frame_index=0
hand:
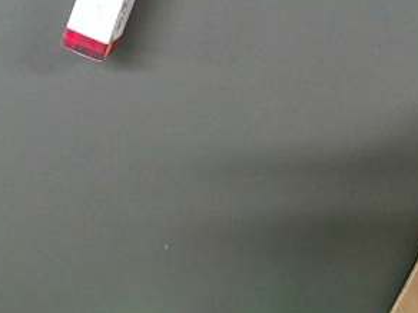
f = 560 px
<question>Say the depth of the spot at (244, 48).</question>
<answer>Somewhere near 24.3 in.</answer>
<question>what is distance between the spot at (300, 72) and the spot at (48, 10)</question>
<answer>Around 11.3 in.</answer>
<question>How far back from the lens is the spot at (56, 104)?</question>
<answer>Depth: 24.9 in.</answer>
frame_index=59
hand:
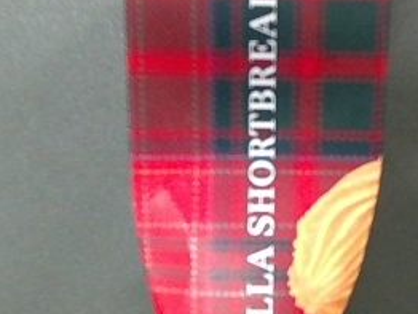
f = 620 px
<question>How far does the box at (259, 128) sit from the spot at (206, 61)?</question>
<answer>Close to 0.5 in.</answer>
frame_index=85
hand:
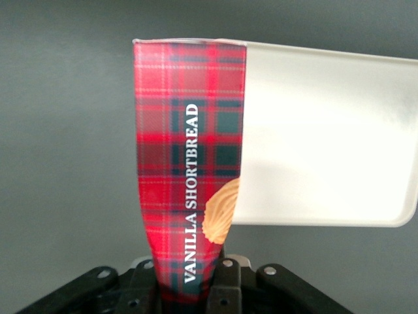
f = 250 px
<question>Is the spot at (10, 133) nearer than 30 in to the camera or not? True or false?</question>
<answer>true</answer>
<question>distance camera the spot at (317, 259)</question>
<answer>17.0 in, roughly.</answer>
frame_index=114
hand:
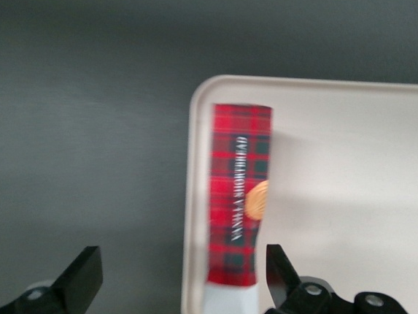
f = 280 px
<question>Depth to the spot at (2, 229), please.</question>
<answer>11.5 in, roughly.</answer>
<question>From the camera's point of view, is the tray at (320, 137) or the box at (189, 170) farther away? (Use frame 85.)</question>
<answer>The tray sits farther back.</answer>
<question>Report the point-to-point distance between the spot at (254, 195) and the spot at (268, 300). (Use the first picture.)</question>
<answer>Just about 5.9 in.</answer>
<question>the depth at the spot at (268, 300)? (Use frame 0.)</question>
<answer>Estimated at 28.5 in.</answer>
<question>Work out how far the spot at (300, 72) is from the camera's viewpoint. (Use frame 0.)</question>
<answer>Approximately 24.7 in.</answer>
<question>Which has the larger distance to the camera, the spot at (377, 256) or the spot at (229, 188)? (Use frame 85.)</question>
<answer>Looks like the spot at (377, 256).</answer>
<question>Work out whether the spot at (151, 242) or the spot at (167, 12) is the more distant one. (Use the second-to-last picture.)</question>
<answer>The spot at (167, 12) sits farther back.</answer>
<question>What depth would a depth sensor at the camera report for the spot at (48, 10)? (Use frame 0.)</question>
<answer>Estimated at 23.5 in.</answer>
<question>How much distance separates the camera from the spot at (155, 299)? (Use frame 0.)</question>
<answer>It's roughly 28.3 in from the lens.</answer>
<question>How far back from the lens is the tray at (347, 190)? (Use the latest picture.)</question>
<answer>Roughly 11.7 in from the viewpoint.</answer>
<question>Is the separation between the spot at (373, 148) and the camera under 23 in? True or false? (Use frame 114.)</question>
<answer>true</answer>
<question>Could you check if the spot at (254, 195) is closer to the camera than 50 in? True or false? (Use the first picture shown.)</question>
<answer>true</answer>
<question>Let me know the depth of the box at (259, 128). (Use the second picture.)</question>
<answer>Its depth is about 3.7 in.</answer>
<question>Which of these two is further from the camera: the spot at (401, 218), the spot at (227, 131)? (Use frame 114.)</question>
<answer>Looks like the spot at (401, 218).</answer>
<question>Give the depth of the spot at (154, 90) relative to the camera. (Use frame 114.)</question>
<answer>Roughly 11.6 in from the viewpoint.</answer>
